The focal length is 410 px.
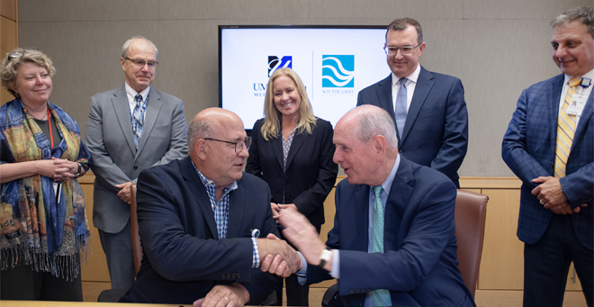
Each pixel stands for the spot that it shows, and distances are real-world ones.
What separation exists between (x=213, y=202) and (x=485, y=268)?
2.78 m

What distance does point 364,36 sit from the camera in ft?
12.5

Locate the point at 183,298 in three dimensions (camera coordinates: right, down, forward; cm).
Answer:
(-43, 55, 153)

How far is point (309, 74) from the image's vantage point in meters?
3.85

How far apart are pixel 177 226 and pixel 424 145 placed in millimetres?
1521

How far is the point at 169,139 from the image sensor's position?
2713mm

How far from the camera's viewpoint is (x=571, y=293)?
360 cm

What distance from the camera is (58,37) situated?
13.4ft

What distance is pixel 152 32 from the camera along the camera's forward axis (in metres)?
4.06

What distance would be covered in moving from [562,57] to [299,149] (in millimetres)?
1510

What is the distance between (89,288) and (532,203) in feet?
11.7

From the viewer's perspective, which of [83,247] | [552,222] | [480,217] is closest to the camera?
[480,217]

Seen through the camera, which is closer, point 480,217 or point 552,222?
point 480,217

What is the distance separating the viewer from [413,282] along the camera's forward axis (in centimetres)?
138

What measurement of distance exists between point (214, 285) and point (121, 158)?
1433 millimetres

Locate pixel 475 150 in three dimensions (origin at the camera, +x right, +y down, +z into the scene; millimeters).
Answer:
(1775, -27, 4023)

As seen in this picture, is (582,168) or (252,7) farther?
(252,7)

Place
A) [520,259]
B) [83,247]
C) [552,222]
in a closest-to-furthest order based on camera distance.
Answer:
[552,222] < [83,247] < [520,259]

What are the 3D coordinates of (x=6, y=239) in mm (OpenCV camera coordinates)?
(-1518, 447, 2119)

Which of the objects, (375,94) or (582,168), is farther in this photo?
(375,94)

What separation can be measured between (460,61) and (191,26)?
2.68 m

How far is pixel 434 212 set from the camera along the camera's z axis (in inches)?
57.9

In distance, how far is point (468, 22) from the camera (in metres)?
3.93
